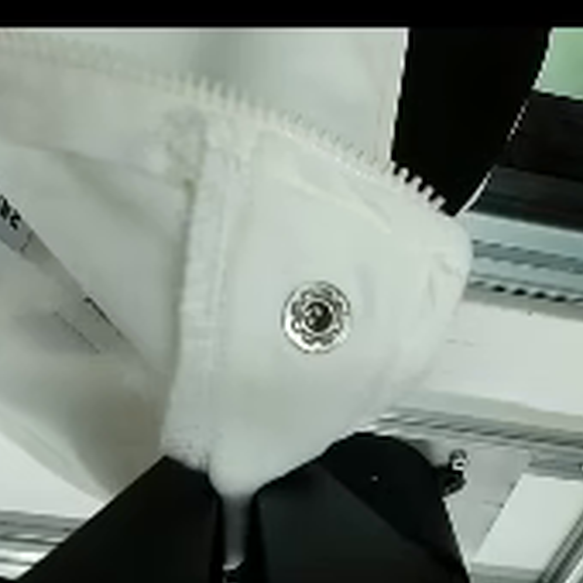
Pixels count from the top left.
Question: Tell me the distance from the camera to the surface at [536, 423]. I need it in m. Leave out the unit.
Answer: 0.448

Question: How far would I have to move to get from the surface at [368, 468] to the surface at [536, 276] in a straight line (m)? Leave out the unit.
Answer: 0.132

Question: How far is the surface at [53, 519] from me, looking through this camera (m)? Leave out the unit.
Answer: 0.465

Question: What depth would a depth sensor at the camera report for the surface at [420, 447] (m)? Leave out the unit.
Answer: 0.445

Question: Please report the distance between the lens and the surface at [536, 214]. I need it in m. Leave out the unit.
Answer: 0.386

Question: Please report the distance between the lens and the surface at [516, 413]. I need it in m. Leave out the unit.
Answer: 0.443

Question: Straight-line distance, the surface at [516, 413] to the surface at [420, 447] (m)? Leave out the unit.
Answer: 0.056

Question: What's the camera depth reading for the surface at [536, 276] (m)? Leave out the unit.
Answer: 0.401

